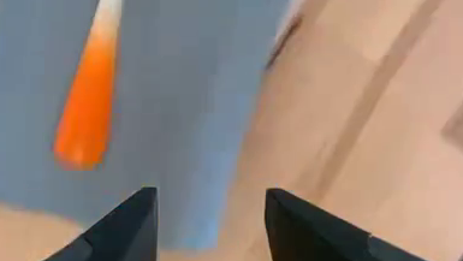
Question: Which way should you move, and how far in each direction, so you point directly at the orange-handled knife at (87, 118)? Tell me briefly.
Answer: Shift 2.0 inches to the left and 0.3 inches up.

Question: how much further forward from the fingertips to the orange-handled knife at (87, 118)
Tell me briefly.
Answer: Approximately 2.3 inches.

